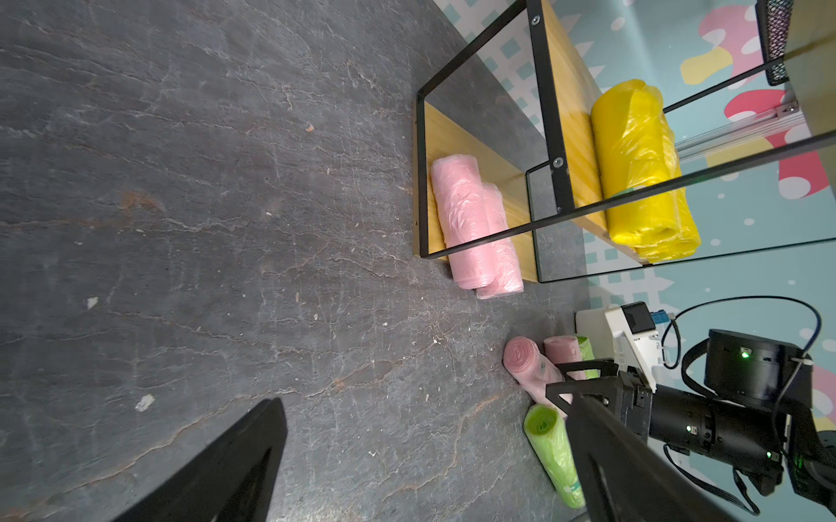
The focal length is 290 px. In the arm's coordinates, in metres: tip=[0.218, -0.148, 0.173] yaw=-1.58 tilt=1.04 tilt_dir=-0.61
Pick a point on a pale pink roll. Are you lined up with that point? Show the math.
Pale pink roll: pixel (506, 283)
Spot straight below the gripper: (264, 387)
Offset right in the picture: about 0.238 m
Offset up in the picture: about 0.097 m
Picture right, in the arm's axes = (cos(yaw), sin(yaw)) = (cos(-1.58), sin(-1.58)) = (-0.009, -1.000)
Picture up, in the arm's axes = (-sin(yaw), cos(yaw)) = (1.000, -0.009)
Move = offset right * picture right + offset up * picture up = 0.238 * (-0.009, -1.000) + 0.097 * (1.000, -0.009) = (0.095, -0.239) m
Target = tip + move = (0.218, -0.148) + (0.095, -0.239) = (0.313, -0.387) m
Distance to move = sqrt(0.095^2 + (-0.239)^2) = 0.257 m
Lined up (within 0.02 m)? 0.257 >= 0.02, so no
